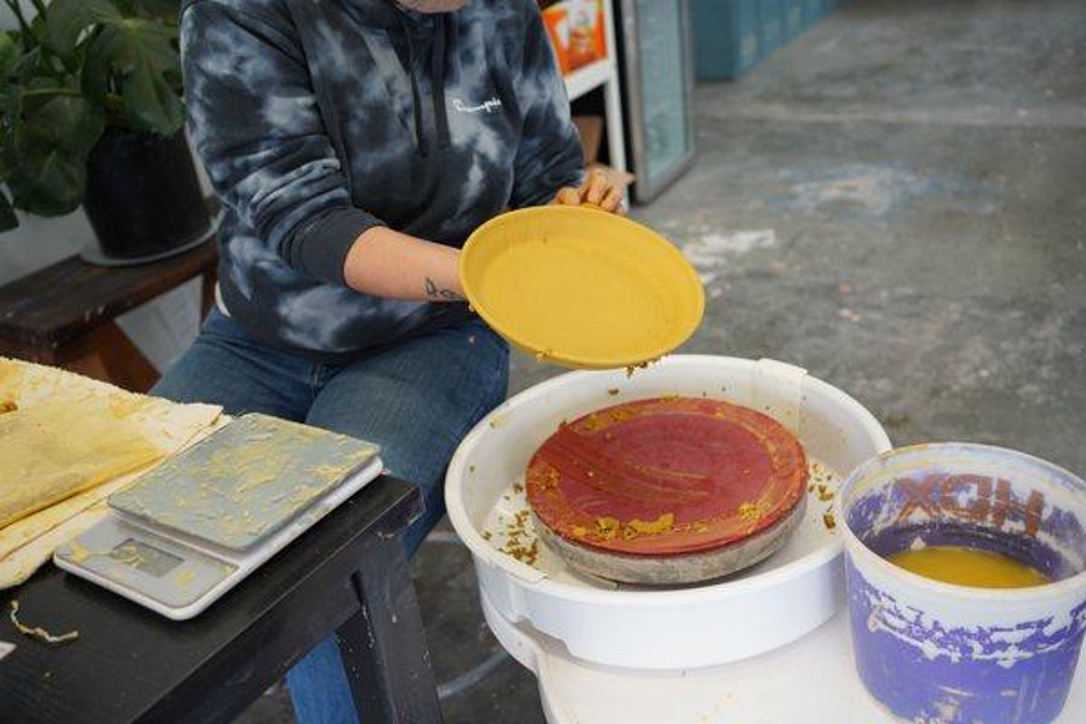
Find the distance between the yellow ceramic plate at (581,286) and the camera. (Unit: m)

1.53 m

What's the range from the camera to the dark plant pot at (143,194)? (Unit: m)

2.19 m

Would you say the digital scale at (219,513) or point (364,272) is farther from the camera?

Point (364,272)

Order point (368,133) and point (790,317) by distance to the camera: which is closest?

Point (368,133)

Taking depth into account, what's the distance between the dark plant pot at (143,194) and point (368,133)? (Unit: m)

0.69 m

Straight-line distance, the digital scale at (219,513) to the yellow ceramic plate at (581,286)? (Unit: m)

0.49 m

